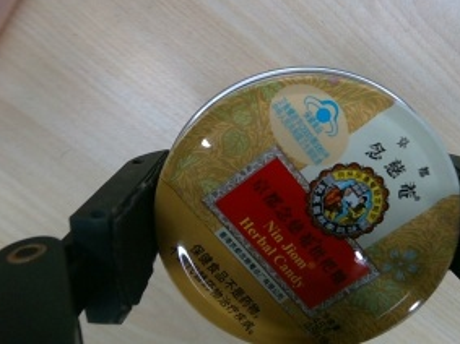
the red label width estimate: 1.3 centimeters
the red label z-depth: 7.2 centimeters
distance from camera to the round herbal candy tin: 6.9 centimeters
